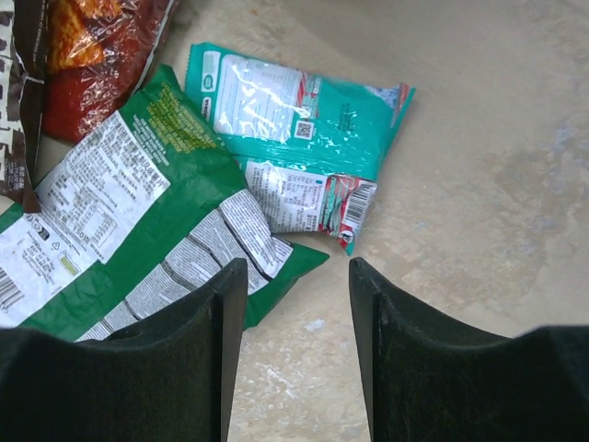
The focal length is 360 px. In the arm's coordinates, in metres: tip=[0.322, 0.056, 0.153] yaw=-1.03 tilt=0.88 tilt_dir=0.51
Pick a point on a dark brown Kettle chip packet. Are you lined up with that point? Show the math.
Dark brown Kettle chip packet: pixel (23, 17)
Spot straight below the gripper: (294, 247)
Offset right in the image ~ -0.175 m
Offset up in the image ~ 0.149 m
Image right, in the arm's axes = (cos(yaw), sin(yaw)) = (cos(-1.03), sin(-1.03)) = (0.515, -0.857)
Image up, in the arm's axes = (-sin(yaw), cos(yaw)) = (0.857, 0.515)
Move = offset right * image right + offset up * image up = -0.175 * (0.515, -0.857) + 0.149 * (0.857, 0.515) = (0.038, 0.227) m
Goal = tip + move = (0.322, 0.056) + (0.038, 0.227) = (0.360, 0.283) m
Distance to move = sqrt(0.038**2 + 0.227**2) = 0.230 m
Lined up (within 0.02 m)? 0.230 >= 0.02, so no
